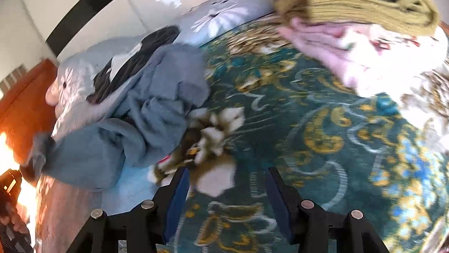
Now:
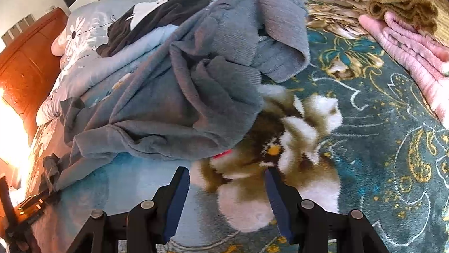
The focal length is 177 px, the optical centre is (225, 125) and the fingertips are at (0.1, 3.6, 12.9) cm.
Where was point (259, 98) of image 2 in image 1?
[182, 119]
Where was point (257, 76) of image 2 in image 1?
[180, 106]
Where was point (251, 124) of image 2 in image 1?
[179, 137]
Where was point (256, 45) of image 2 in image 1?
[176, 86]
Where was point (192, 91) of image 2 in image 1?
[141, 122]
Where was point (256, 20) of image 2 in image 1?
[173, 70]
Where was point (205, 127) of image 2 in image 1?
[149, 143]
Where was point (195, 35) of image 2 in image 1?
[140, 85]
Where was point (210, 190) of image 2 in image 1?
[158, 182]
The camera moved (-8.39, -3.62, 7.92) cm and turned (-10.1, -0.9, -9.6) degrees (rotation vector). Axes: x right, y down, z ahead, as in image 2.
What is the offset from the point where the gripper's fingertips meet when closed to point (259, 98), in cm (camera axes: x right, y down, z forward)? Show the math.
In image 1: (182, 119)
Lens distortion: small
Without the rotation = (182, 119) rotated by (10.1, 0.9, 9.6) degrees = (188, 80)
Parallax in x = 188 − 259 = -71 px
Pixels from centre = 188 − 225 = -37 px
Depth = (focal length × move right − pixels from centre × move ahead) / parallax = (177 × (-8.39) − (-37) × 7.92) / (-71) = (-1485.03 − (-293.04)) / (-71) = -1191.99 / (-71) = 16.8 cm
Right of the camera = (x − centre x) × depth / focal length = (259 − 225) × 16.8 / 177 = 3.2 cm
Down from the camera = (y − centre y) × depth / focal length = (98 − 125) × 16.8 / 177 = -2.6 cm
Offset = (right, down, depth) − fingertips = (3.2, -2.6, 16.8) − (0.1, 3.6, 12.9) = (3.1, -6.2, 3.9) cm
Between the fingers? no
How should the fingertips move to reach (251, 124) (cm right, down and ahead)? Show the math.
In image 1: (179, 137)
Lens distortion: small
Without the rotation = (179, 137) rotated by (10.1, 0.9, 9.6) degrees = (183, 98)
Parallax in x = 183 − 251 = -68 px
Pixels from centre = 183 − 225 = -42 px
Depth = (focal length × move right − pixels from centre × move ahead) / parallax = (177 × (-8.39) − (-42) × 7.92) / (-68) = (-1485.03 − (-332.64)) / (-68) = -1152.39 / (-68) = 16.9 cm
Right of the camera = (x − centre x) × depth / focal length = (251 − 225) × 16.9 / 177 = 2.5 cm
Down from the camera = (y − centre y) × depth / focal length = (124 − 125) × 16.9 / 177 = -0.1 cm
Offset = (right, down, depth) − fingertips = (2.5, -0.1, 16.9) − (0.1, 3.6, 12.9) = (2.4, -3.7, 4.0) cm
Between the fingers? no
